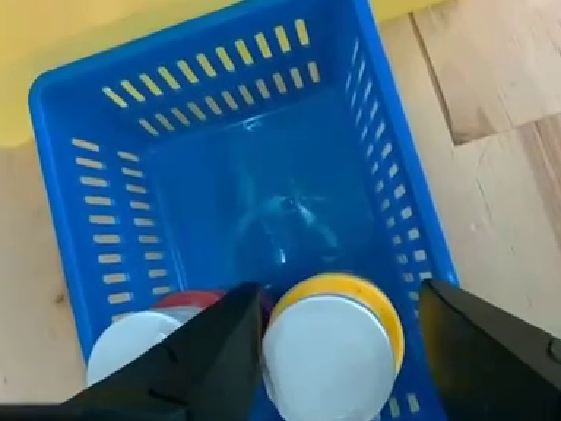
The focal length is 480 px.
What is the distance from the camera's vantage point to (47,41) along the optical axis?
0.226 metres

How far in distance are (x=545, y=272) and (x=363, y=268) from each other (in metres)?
0.071

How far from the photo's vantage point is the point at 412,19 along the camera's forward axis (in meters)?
0.198

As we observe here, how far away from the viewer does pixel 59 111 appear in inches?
6.46

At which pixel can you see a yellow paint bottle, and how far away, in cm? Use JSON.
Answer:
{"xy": [330, 360], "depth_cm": 9.3}

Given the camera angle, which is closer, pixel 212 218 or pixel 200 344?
pixel 200 344

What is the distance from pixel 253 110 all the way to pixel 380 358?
0.439 feet

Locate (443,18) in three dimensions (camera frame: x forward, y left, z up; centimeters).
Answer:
(19.6, -6.8, 8.0)

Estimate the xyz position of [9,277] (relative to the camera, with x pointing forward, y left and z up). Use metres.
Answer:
(0.219, 0.122, -0.030)

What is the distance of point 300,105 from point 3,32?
0.148 metres

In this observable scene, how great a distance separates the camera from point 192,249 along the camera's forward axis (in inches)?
8.00

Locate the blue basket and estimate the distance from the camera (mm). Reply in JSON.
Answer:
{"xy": [135, 127], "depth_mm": 194}

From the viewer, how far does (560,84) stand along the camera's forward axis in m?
0.184

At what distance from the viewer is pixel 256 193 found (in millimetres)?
201

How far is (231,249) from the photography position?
0.200 metres

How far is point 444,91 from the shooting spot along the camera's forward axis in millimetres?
192

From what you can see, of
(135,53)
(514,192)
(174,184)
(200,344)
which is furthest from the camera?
(174,184)

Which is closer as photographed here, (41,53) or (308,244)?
(308,244)

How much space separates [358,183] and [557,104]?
0.278 feet
